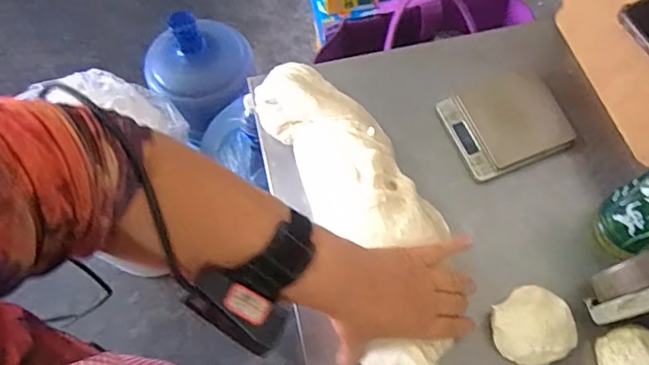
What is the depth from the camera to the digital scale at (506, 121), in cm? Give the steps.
Edges: (456, 148), (555, 99)
True size parallel to the image plane ≈ 12.5 cm
Size in pixels = √((555 - 456)² + (148 - 99)²) = 110 px
Focal length ≈ 530 px
Depth = focal length × true size / size in pixels = 530 × 12.5 / 110 = 60.2 cm
